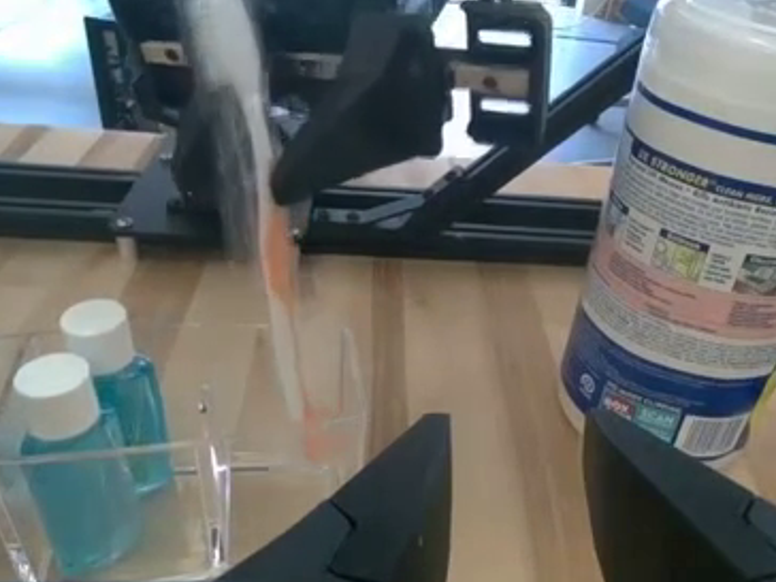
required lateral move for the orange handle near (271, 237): Left
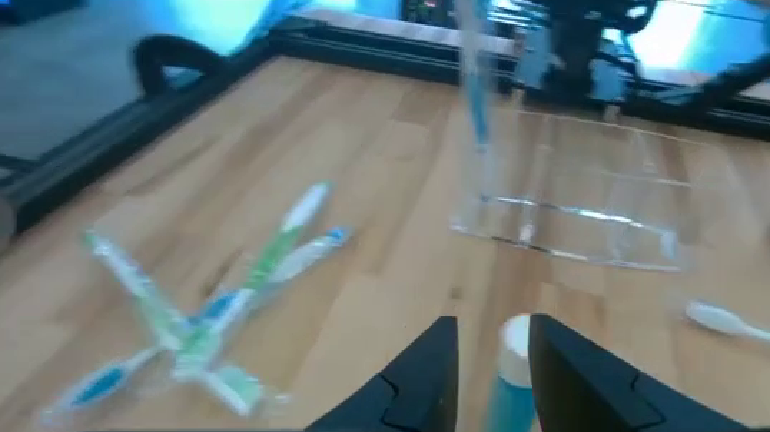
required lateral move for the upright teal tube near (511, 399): Right
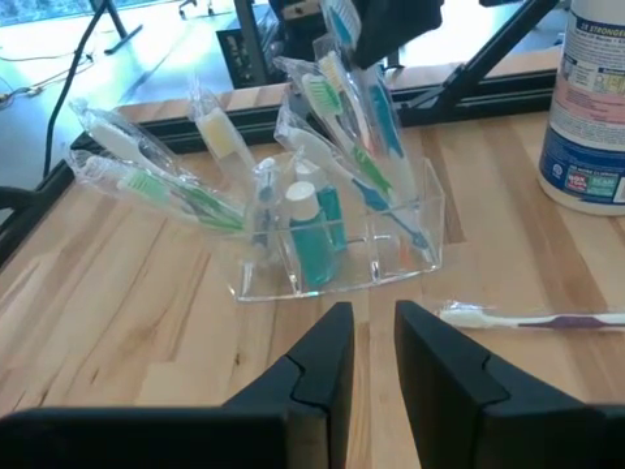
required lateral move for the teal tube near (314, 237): Left
